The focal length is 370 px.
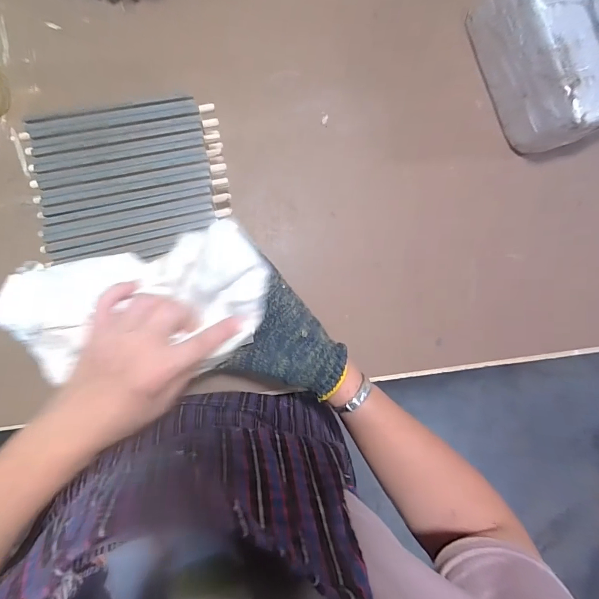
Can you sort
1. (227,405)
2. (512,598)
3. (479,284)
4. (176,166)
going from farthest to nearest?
(479,284) > (227,405) > (176,166) > (512,598)

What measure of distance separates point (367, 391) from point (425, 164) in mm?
293

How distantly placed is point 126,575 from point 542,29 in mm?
604

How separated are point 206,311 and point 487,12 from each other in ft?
1.630

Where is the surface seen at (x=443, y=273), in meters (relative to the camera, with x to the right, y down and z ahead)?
(0.183, -0.036, 0.479)

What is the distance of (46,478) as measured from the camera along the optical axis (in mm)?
262

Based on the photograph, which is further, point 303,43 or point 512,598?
point 303,43

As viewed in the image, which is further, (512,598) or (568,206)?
(568,206)

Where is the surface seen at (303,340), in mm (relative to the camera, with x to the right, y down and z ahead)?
(2, 37, 352)

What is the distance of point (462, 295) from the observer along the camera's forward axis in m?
0.489

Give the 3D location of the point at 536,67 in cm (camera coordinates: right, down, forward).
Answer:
(26.9, -26.7, 41.8)

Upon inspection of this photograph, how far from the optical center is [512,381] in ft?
5.982

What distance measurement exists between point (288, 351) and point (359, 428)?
0.101 m

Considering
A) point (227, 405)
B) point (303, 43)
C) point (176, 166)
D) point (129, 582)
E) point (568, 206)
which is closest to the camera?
point (129, 582)

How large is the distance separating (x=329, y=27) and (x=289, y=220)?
26.5cm

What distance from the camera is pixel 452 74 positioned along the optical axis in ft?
1.622

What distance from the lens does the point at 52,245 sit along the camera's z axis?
31.7 cm

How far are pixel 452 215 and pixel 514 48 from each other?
0.671ft

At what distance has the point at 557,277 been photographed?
736 millimetres

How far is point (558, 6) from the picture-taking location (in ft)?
1.308

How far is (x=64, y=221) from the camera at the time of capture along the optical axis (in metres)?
0.315

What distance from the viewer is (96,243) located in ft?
1.059

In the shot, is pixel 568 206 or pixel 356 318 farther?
pixel 568 206
